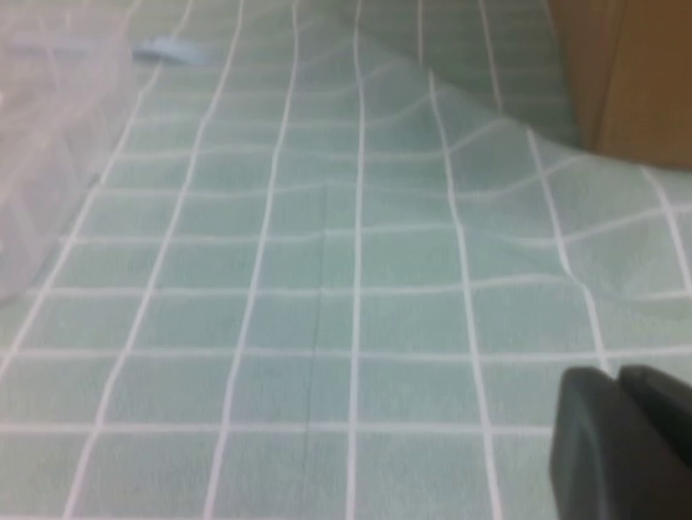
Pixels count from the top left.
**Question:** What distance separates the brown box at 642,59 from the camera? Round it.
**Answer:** 15 inches.

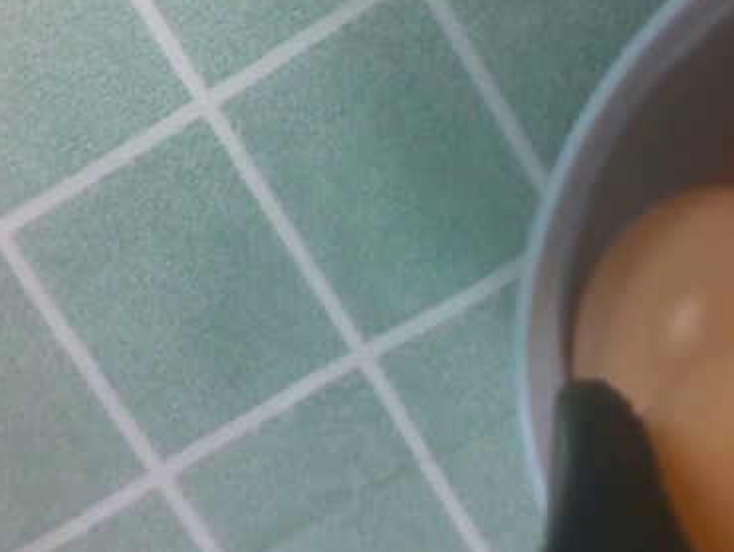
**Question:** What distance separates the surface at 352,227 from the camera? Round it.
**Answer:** 8 inches.

